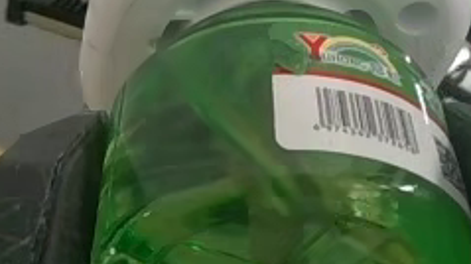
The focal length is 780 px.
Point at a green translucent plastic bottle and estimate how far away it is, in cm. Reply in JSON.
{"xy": [284, 237], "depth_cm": 7.7}
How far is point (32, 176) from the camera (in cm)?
7.9
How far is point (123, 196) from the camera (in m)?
0.08
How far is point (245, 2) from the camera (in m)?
0.10
